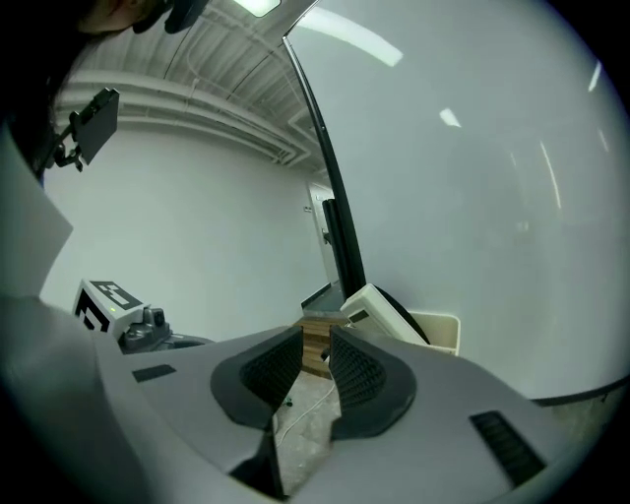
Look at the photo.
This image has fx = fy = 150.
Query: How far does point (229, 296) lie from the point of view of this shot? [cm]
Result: 122.4 centimetres
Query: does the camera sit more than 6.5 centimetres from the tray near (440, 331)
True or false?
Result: True
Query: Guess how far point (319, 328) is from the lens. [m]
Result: 1.567 metres
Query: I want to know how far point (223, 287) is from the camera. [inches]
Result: 47.1 inches
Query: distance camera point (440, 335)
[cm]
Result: 11.6 centimetres
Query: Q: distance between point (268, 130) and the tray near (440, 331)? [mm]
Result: 2185 millimetres
